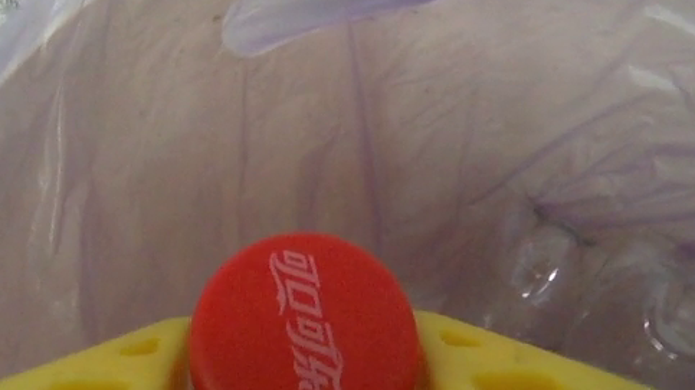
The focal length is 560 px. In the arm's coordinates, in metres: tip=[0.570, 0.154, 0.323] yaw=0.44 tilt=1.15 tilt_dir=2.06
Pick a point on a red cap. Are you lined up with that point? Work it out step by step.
Red cap: pixel (304, 350)
Going straight down, the gripper lands at: (301, 344)
Gap right in the image ~ 0.003 m
Gap up in the image ~ -0.008 m
Image right, in the arm's axes = (cos(yaw), sin(yaw)) = (cos(0.44), sin(0.44)) = (0.905, 0.426)
Image up, in the arm's axes = (-sin(yaw), cos(yaw)) = (-0.426, 0.905)
Move = gap right * image right + gap up * image up = 0.003 * (0.905, 0.426) + (-0.008) * (-0.426, 0.905) = (0.006, -0.006) m
Target = tip + move = (0.570, 0.154) + (0.006, -0.006) = (0.576, 0.148) m
Distance to move = sqrt(0.006**2 + (-0.006)**2) = 0.008 m
Lined up (within 0.02 m)? 0.008 < 0.02, so yes
